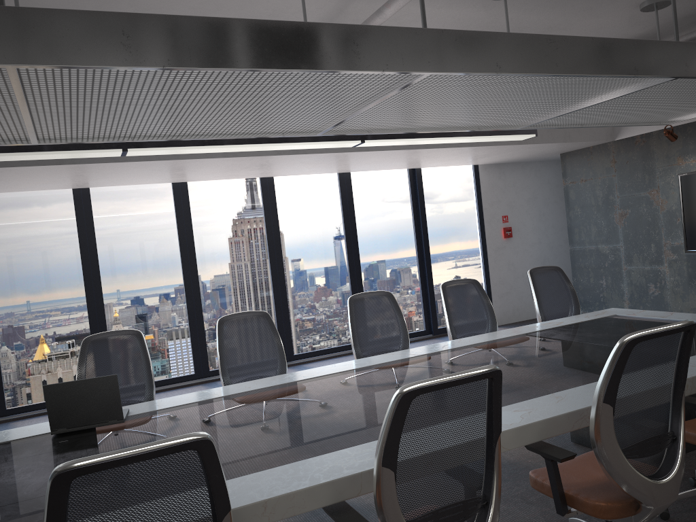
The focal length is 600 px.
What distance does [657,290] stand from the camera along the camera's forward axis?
7748 millimetres

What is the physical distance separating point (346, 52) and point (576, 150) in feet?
23.3

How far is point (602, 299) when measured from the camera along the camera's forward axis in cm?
858

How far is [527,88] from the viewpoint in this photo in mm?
3269

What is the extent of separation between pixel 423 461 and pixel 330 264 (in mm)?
6519

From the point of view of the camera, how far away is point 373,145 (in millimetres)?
5557

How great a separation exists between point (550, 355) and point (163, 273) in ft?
17.1

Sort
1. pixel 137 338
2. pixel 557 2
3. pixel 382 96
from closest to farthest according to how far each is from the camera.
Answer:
pixel 382 96, pixel 137 338, pixel 557 2

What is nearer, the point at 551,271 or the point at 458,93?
the point at 458,93

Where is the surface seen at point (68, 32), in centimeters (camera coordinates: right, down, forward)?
(-95, -77, 204)

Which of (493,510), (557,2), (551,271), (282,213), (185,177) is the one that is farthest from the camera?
(282,213)

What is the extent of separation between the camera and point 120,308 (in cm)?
733

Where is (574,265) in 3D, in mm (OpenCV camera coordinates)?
(3380, 66, 8987)

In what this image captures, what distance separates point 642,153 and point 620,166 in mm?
371

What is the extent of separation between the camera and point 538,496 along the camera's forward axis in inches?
138

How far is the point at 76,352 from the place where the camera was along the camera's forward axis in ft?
23.4

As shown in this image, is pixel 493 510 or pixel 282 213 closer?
pixel 493 510

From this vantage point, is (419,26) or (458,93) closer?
(458,93)

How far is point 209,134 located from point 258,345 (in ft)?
5.14

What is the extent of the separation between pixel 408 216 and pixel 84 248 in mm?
4470

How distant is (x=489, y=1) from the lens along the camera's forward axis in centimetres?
475

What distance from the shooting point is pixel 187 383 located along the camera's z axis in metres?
7.58

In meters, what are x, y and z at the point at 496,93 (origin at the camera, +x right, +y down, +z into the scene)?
(0.81, -0.92, 3.30)
